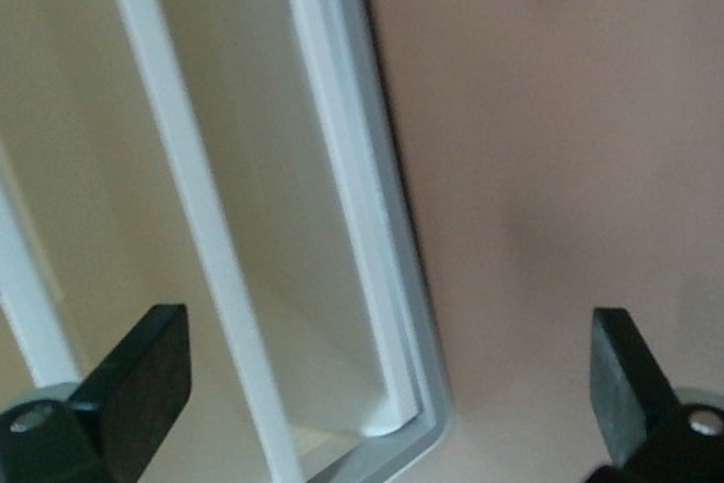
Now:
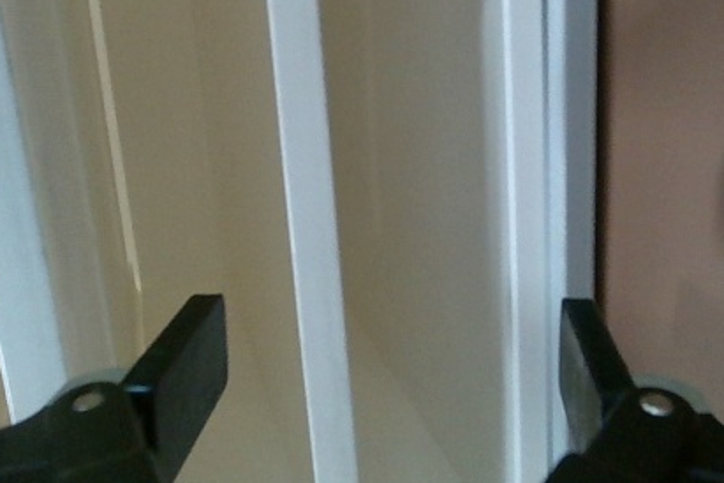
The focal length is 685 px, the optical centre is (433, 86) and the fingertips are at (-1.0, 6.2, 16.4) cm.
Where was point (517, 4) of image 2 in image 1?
[312, 27]
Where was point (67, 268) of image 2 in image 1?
[46, 275]
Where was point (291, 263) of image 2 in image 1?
[198, 250]
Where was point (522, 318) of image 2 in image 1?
[359, 223]
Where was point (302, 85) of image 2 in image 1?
[174, 109]
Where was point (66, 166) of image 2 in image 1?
[23, 203]
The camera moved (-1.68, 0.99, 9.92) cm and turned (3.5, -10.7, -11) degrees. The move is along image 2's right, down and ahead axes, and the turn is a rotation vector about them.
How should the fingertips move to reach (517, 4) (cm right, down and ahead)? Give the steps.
In image 1: (312, 27)
Lens distortion: small
Corrected for the turn = (312, 27) rotated by (-3.5, 10.7, 11) degrees = (450, 60)
Disparity in x = 450 - 517 = -67 px
Pixels from centre = 450 - 433 = 17 px
Depth = (focal length * move right - pixels from centre * move ahead) / disparity = (685 * (-1.68) - 17 * 9.92) / (-67) = (-1150.8 - 168.64) / (-67) = -1319.44 / (-67) = 19.7 cm
Right of the camera = (x - centre x) * depth / focal length = (517 - 433) * 19.7 / 685 = 2.4 cm
Down from the camera = (y - centre y) * depth / focal length = (4 - 86) * 19.7 / 685 = -2.4 cm
Offset = (right, down, depth) - fingertips = (2.4, -2.4, 19.7) - (-1.0, 6.2, 16.4) = (3.4, -8.6, 3.3) cm
Between the fingers? no
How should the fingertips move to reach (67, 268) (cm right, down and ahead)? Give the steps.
In image 1: (46, 275)
Lens distortion: small
Corrected for the turn = (46, 275) rotated by (-3.5, 10.7, 11) degrees = (166, 242)
Disparity in x = 166 - 67 = 99 px
Pixels from centre = 166 - 433 = -267 px
Depth = (focal length * move right - pixels from centre * move ahead) / disparity = (685 * (-1.68) - (-267) * 9.92) / 99 = (-1150.8 - (-2648.64)) / 99 = 1497.84 / 99 = 15.1 cm
Right of the camera = (x - centre x) * depth / focal length = (67 - 433) * 15.1 / 685 = -8.1 cm
Down from the camera = (y - centre y) * depth / focal length = (268 - 86) * 15.1 / 685 = 4.0 cm
Offset = (right, down, depth) - fingertips = (-8.1, 4.0, 15.1) - (-1.0, 6.2, 16.4) = (-7.1, -2.2, -1.3) cm
Between the fingers? no
